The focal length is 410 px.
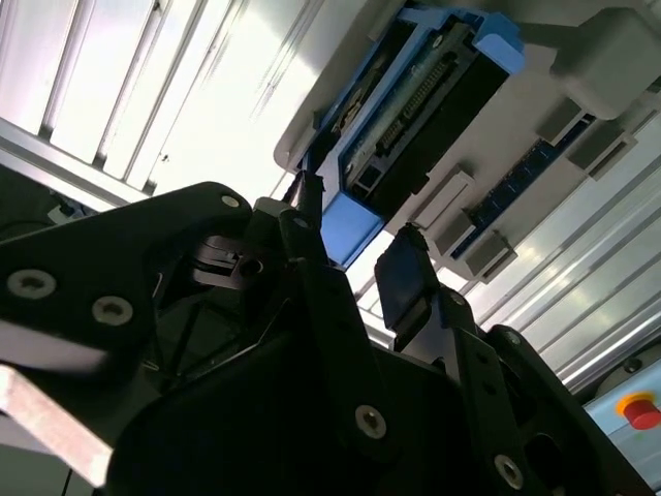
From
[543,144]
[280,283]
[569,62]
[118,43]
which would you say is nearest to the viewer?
[280,283]

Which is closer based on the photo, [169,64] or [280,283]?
[280,283]

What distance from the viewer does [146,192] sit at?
32.7 centimetres

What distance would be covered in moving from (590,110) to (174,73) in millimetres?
250

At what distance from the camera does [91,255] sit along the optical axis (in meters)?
0.07

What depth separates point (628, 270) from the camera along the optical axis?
0.37 meters

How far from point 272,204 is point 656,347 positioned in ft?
1.49

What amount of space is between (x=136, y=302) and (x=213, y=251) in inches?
1.38

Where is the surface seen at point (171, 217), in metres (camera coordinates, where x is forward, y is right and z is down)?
(0.090, -0.034, -0.006)

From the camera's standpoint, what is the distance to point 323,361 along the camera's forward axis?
0.07 metres

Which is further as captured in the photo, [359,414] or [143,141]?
[143,141]

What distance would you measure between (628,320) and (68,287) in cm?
48.2

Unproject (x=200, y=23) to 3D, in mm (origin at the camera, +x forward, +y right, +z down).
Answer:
(264, -83, -145)

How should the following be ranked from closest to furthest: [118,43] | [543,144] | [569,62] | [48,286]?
[48,286], [569,62], [118,43], [543,144]

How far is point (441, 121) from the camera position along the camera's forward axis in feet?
0.47

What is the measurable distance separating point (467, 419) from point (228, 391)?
0.04 m

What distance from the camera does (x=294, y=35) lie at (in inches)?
10.56

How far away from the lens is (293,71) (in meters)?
0.28

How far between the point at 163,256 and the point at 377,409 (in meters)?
0.05

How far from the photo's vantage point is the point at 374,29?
0.26m

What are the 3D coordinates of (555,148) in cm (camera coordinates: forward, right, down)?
(28.0, 15.6, -6.7)

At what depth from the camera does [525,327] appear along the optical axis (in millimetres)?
403

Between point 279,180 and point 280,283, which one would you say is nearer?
point 280,283
